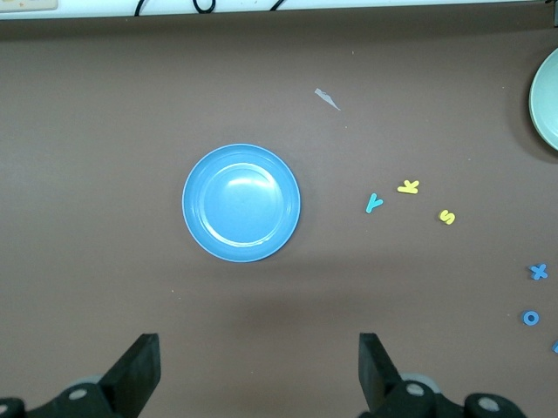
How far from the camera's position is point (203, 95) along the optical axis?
58.2cm

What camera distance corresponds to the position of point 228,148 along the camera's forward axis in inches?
22.28

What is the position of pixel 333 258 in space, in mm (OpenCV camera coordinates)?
(89, 79, 586)

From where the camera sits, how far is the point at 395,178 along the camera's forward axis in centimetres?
57.5

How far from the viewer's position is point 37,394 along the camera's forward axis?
0.620m

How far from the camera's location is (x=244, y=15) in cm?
57.4

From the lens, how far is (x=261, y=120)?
1.904ft

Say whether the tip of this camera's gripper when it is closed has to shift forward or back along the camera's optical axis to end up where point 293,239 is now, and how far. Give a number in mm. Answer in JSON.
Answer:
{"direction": "forward", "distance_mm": 423}

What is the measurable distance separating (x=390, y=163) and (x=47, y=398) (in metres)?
0.752

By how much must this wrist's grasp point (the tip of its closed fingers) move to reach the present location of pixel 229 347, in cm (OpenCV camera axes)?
(-8.2, 17.9, 43.6)

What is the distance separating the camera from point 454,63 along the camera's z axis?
22.13 inches

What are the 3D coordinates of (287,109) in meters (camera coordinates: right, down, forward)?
(0.009, -0.177, 0.577)

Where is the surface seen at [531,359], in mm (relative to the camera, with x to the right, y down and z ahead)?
(432, 254, 580)

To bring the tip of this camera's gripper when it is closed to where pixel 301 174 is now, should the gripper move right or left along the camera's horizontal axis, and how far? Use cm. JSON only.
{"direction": "right", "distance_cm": 4.4}

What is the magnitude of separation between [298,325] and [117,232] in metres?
0.361

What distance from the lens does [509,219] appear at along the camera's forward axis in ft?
1.873

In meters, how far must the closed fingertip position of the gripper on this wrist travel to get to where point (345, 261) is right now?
0.438

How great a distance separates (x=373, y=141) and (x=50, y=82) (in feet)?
1.893

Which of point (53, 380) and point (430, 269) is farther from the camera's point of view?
point (53, 380)

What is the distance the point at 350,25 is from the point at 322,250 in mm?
385

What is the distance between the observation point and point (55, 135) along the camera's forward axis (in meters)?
0.596

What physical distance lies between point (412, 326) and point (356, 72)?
1.472 feet

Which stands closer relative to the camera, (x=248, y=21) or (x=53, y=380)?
(x=248, y=21)

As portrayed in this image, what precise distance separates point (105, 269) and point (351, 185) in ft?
1.517
